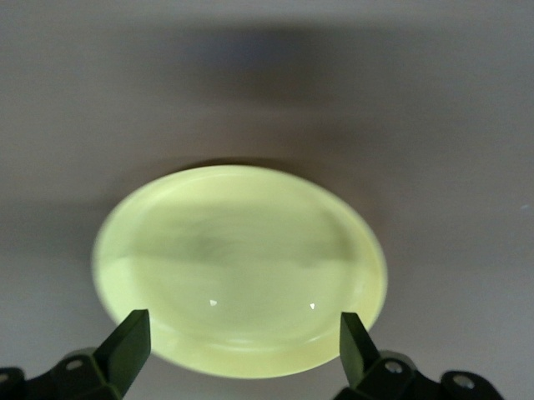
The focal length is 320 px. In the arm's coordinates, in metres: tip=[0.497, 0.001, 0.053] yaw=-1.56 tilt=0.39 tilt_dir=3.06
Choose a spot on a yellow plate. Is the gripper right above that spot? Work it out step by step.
Yellow plate: pixel (243, 266)
Spot straight below the gripper: (254, 249)
Error right in the picture ≈ -0.008 m
Error up in the picture ≈ -0.015 m
Picture right, in the arm's axes = (cos(yaw), sin(yaw)) = (cos(-1.56), sin(-1.56)) = (0.011, -1.000)
Picture up, in the arm's axes = (-sin(yaw), cos(yaw)) = (1.000, 0.011)
Move = error right * picture right + error up * picture up = -0.008 * (0.011, -1.000) + (-0.015) * (1.000, 0.011) = (-0.015, 0.008) m
Goal = tip + move = (0.497, 0.001) + (-0.015, 0.008) = (0.482, 0.009) m
Distance to move = sqrt((-0.015)^2 + 0.008^2) = 0.017 m
Lined up (within 0.02 m)? 0.017 < 0.02, so yes
